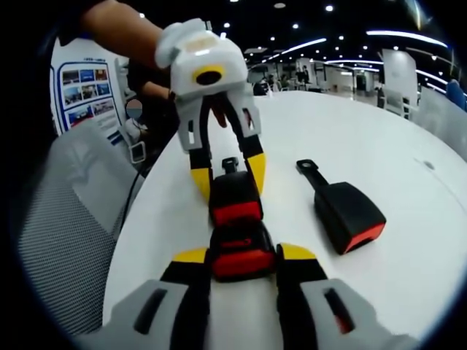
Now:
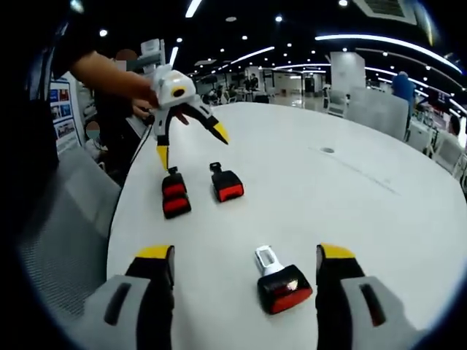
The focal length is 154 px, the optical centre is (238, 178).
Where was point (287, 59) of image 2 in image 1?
[338, 53]
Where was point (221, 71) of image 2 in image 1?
[272, 61]
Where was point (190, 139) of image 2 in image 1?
hidden
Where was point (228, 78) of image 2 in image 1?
[279, 68]
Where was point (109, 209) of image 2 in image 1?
[118, 216]
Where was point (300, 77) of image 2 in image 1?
[352, 74]
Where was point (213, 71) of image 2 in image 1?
[264, 60]
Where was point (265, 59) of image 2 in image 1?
[317, 51]
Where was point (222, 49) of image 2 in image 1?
[272, 38]
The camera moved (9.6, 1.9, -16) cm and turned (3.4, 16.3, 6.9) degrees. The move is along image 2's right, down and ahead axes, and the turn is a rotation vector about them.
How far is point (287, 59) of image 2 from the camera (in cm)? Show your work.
In image 1: (338, 53)
Lens distortion: too large to triangulate
Depth by eye ~ 452.2 cm
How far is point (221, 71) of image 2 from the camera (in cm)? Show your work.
In image 1: (272, 61)
Lens distortion: too large to triangulate
Depth by eye ~ 517.5 cm
